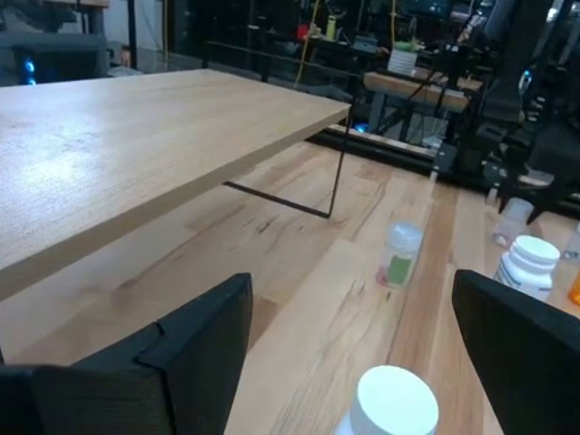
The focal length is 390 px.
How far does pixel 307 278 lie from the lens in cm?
39.5

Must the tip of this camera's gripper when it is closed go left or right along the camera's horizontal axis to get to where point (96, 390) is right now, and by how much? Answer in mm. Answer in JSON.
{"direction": "left", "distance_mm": 40}

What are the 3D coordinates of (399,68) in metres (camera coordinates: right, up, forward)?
(0.568, 0.772, 1.994)

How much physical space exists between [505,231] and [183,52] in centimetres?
406.2

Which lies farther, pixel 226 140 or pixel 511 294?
pixel 226 140

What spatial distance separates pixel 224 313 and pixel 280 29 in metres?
3.668

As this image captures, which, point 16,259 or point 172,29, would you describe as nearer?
point 16,259

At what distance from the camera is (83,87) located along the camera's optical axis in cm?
33.5

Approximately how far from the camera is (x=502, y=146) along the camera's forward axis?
1.563ft

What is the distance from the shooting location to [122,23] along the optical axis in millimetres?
3678

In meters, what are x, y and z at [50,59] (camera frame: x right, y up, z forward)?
(-1.790, 1.181, 3.049)

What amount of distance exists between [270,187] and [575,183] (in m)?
0.388

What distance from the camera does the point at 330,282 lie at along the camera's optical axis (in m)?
0.393

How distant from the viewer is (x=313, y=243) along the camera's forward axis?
0.456 meters

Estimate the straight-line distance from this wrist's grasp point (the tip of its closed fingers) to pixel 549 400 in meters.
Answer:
0.053

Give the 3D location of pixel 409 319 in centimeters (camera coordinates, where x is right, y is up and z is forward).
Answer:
(11.1, -9.5, 35.7)

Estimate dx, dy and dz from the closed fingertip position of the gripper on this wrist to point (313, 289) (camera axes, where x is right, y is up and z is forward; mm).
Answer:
(6, -50, 271)

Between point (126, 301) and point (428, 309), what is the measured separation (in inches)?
10.83

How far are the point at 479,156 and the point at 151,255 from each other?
1.879 ft

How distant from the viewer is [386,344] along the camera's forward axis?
325mm

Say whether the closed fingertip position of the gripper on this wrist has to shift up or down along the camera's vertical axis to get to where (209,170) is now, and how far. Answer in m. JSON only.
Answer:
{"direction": "up", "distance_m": 0.046}

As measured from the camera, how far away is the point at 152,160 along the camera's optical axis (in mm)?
222

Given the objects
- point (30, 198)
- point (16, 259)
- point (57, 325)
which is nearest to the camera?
point (16, 259)

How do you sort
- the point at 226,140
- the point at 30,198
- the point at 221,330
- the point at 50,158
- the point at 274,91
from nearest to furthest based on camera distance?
the point at 221,330 → the point at 30,198 → the point at 50,158 → the point at 226,140 → the point at 274,91

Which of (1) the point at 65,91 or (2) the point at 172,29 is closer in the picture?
(1) the point at 65,91

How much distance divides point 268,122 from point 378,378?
220 mm

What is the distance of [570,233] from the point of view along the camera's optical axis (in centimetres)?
58.6
